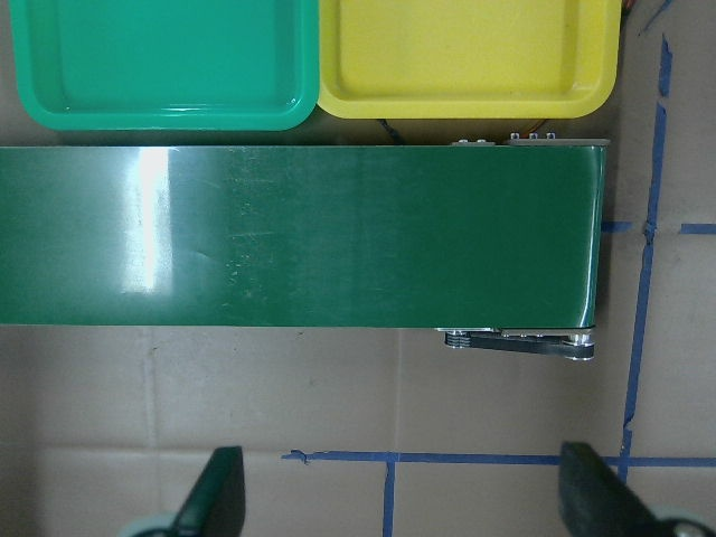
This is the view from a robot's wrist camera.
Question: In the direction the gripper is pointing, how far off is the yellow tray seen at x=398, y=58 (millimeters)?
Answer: Around 324 millimetres forward.

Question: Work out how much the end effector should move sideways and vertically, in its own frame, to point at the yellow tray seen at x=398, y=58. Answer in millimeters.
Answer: Move 21 millimetres right and 217 millimetres up.

